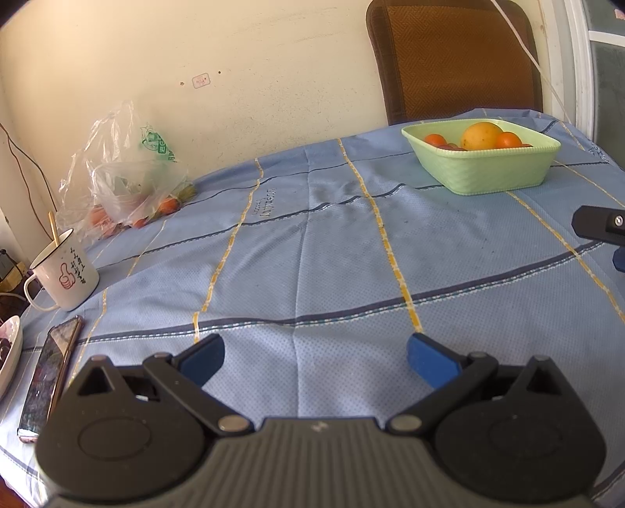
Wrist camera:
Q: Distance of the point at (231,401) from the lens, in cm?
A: 15.7 cm
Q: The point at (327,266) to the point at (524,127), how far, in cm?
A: 33.2 cm
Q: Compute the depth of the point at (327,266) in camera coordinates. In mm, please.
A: 234 mm
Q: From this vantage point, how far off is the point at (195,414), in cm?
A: 6.2 cm
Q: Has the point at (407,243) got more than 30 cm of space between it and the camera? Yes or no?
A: No
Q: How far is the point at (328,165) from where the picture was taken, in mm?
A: 456 mm
